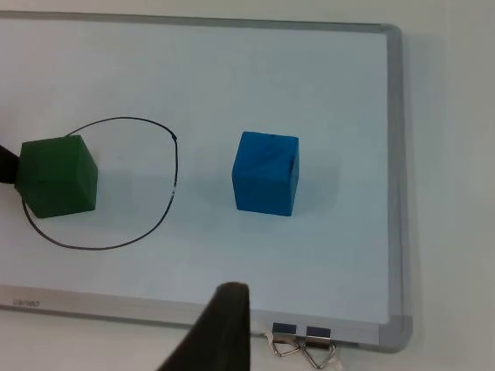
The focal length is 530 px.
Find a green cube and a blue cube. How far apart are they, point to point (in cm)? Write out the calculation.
Green cube: pixel (58, 175), depth ≈ 43.9 cm
Blue cube: pixel (266, 173), depth ≈ 42.7 cm
Offset across the image ≈ 17.1 cm
Depth offset = 43.9 - 42.7 = 1.2 cm
Total distance = √(offset across the image² + depth offset²) = √(17.1² + 1.2²) = 17.1 cm
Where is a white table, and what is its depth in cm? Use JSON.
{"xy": [483, 171], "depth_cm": 49.4}
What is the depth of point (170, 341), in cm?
40.1
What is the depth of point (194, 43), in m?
0.628
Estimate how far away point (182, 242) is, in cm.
45.3
